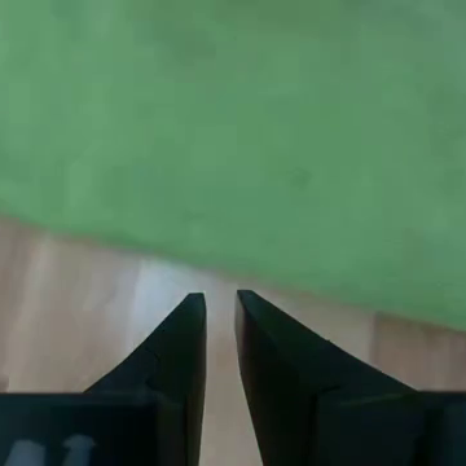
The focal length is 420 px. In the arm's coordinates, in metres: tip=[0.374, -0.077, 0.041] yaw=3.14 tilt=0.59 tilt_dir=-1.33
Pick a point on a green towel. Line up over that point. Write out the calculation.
Green towel: pixel (328, 146)
Where the gripper would land: (228, 317)
Error right in the image ≈ 0.042 m
Error up in the image ≈ 0.067 m
Image right, in the arm's axes = (cos(yaw), sin(yaw)) = (cos(3.14), sin(3.14)) = (-1.000, 0.002)
Image up, in the arm's axes = (-sin(yaw), cos(yaw)) = (-0.002, -1.000)
Move = error right · image right + error up · image up = 0.042 · (-1.000, 0.002) + 0.067 · (-0.002, -1.000) = (-0.042, -0.067) m
New position = tip + move = (0.374, -0.077) + (-0.042, -0.067) = (0.332, -0.144) m
Length of the move = √((-0.042)² + (-0.067)²) = 0.079 m
Already lined up (within 0.02 m)? 0.079 ≥ 0.02, so no
